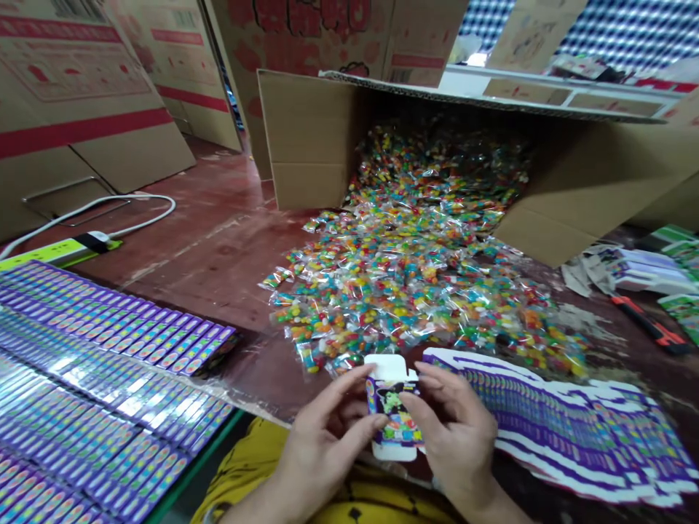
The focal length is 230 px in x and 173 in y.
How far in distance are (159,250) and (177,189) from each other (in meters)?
0.33

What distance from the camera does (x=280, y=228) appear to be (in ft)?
1.92

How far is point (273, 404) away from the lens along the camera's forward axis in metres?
0.31

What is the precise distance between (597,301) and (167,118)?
1.26 meters

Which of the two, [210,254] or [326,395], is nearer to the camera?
[326,395]

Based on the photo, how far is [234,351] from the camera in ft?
1.16

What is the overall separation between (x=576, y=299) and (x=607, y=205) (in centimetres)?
26.5

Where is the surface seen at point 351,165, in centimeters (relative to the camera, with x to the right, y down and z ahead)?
(0.6, -31.0, 54.6)

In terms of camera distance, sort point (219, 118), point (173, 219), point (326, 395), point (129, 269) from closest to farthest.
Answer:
1. point (326, 395)
2. point (129, 269)
3. point (173, 219)
4. point (219, 118)

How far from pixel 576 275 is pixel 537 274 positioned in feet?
0.31

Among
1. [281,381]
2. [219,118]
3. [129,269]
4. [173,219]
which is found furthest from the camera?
[219,118]

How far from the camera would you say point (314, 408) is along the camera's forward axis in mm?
220

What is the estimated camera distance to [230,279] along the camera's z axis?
45.8 cm

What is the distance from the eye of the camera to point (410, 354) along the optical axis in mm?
359

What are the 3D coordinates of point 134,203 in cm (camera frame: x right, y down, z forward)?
(-56.6, -20.6, 62.2)

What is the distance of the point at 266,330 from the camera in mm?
384

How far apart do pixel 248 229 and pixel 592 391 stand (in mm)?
759

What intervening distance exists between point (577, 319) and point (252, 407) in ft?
1.99

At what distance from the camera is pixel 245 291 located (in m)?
0.44

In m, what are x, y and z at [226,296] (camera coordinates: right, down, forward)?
(-0.223, 0.083, 0.425)

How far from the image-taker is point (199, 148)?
0.94 meters

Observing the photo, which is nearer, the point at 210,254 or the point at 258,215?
the point at 210,254

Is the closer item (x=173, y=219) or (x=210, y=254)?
(x=210, y=254)
